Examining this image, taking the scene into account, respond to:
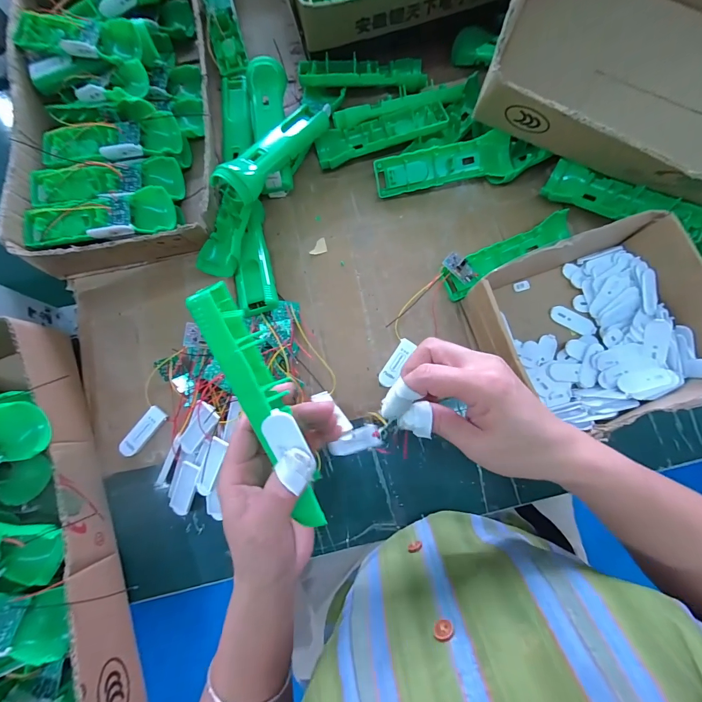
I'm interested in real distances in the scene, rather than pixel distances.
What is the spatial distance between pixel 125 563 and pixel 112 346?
0.774 ft

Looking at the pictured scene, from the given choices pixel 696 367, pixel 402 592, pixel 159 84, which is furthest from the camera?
pixel 159 84

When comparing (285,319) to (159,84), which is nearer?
(285,319)

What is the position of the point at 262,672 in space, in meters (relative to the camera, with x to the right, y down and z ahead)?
(-0.058, 0.211, 0.232)

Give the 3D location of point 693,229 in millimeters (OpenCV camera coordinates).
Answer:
(365, -129, 376)

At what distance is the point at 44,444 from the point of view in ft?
1.052

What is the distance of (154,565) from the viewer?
14.84 inches

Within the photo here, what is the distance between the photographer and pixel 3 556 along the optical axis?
12.00 inches

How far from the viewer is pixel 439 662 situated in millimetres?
197

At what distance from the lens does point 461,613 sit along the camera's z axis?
0.708ft

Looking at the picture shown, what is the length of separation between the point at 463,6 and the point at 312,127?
0.843 ft

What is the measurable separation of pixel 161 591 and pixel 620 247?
0.627m

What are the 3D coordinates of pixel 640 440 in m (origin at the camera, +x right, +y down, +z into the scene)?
(0.305, 0.094, 0.373)

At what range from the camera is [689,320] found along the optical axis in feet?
1.187

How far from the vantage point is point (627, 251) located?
38.9 centimetres

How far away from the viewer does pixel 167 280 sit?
440 mm

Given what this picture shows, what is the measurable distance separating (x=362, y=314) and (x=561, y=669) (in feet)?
1.056

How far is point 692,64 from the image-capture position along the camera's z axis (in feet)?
1.323

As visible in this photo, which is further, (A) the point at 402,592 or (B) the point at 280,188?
(B) the point at 280,188

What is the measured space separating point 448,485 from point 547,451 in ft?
0.597

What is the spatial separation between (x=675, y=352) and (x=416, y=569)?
33.6cm

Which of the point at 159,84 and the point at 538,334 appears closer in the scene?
the point at 538,334

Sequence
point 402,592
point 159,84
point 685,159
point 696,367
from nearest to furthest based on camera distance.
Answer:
point 402,592 < point 696,367 < point 685,159 < point 159,84
